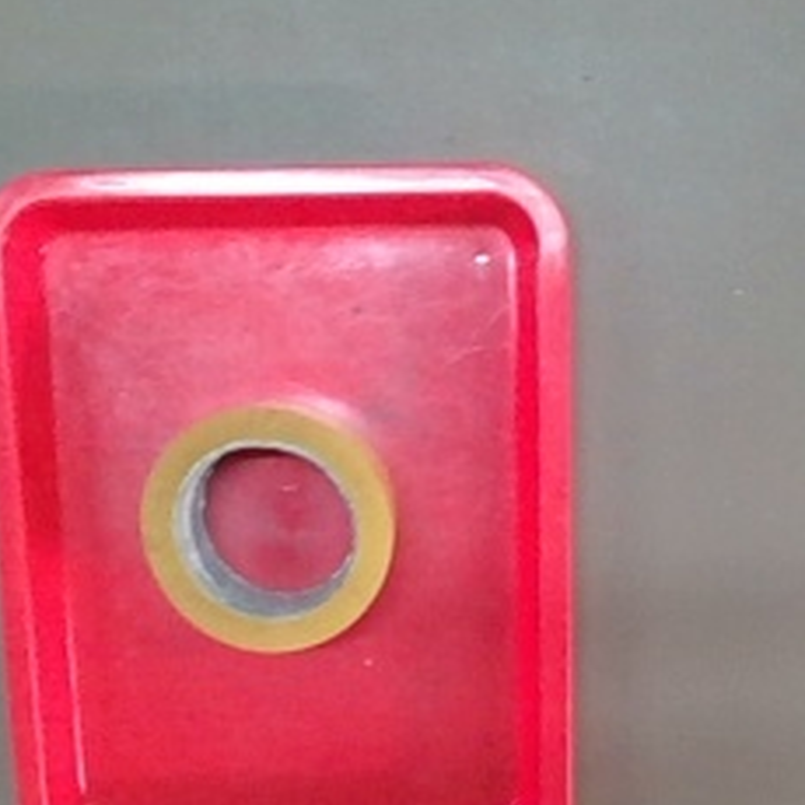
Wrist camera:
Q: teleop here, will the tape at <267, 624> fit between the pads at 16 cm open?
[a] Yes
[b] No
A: a
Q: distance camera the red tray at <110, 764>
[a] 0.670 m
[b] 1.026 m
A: a
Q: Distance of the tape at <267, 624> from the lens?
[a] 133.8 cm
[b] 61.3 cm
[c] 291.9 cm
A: b
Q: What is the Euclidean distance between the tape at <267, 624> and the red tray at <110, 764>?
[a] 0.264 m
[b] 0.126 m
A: b
